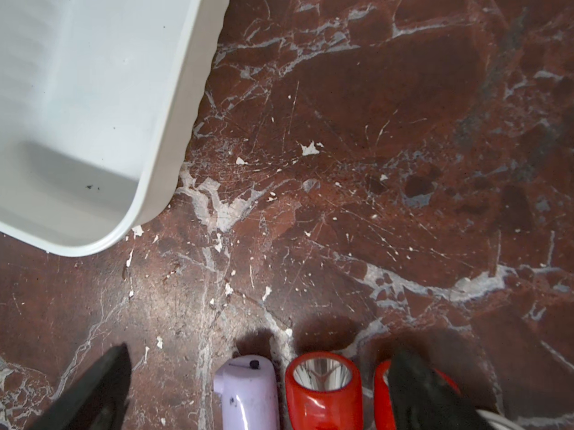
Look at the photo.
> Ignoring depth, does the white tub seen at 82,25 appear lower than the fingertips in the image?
no
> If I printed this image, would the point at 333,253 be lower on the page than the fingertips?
no
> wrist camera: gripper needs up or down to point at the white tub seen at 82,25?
up
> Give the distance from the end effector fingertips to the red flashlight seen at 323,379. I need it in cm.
12.4 centimeters
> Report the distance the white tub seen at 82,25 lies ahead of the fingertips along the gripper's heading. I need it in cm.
21.0 centimeters
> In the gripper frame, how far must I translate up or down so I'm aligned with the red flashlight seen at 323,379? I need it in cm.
10.1 centimeters down
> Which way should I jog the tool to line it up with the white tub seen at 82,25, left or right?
left
